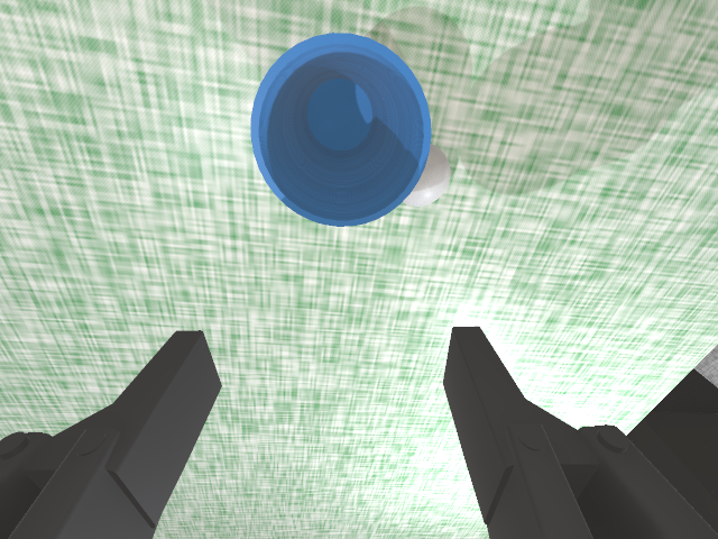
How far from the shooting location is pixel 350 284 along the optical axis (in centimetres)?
28.8

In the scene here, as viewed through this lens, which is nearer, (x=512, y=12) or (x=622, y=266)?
(x=512, y=12)

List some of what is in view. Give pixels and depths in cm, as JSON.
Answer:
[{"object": "cup", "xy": [340, 129], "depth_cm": 21.5}, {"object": "ball", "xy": [431, 180], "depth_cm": 19.9}]

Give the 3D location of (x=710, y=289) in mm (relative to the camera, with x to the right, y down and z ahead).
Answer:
(359, 20, 319)

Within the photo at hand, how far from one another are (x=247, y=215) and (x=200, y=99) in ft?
0.27

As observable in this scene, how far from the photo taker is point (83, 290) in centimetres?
27.4

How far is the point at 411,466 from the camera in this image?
1.533 ft

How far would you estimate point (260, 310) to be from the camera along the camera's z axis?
0.976ft

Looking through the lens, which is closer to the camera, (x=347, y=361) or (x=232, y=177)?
(x=232, y=177)

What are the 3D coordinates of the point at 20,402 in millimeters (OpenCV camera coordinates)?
(-371, 146, 343)

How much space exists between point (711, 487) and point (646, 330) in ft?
5.25

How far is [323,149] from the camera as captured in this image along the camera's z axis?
21.3 centimetres

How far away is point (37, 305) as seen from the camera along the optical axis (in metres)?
0.28

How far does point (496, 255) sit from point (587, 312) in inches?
5.32

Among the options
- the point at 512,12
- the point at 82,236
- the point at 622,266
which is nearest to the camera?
the point at 512,12

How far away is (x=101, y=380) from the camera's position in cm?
33.3

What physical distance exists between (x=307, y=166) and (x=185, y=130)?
10.5 cm

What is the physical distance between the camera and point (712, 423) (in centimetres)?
150.7
